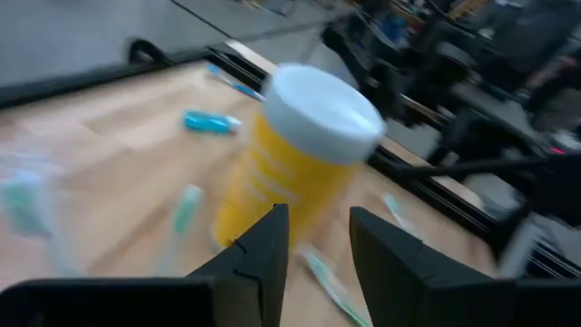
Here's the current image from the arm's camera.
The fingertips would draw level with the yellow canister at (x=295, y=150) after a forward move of 0.120m.
